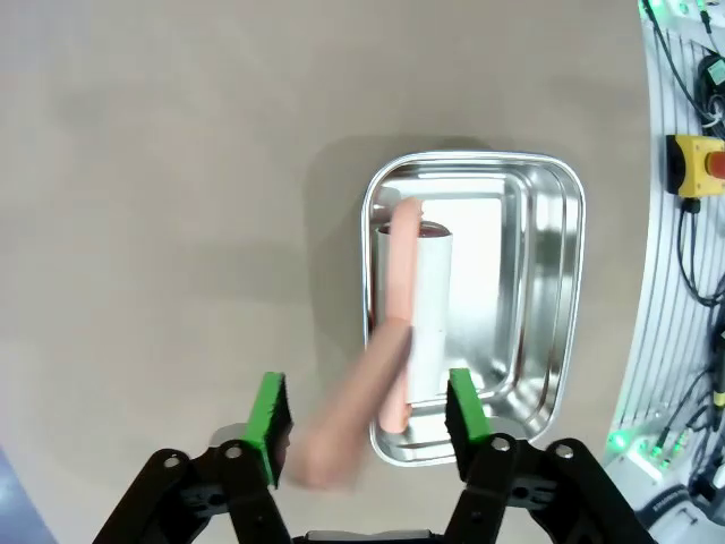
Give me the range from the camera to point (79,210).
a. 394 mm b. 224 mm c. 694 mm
b. 224 mm
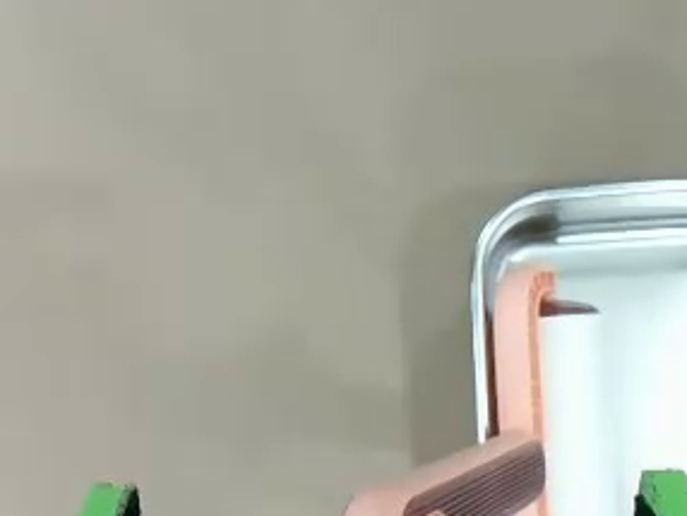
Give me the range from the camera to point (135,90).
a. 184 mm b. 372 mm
b. 372 mm
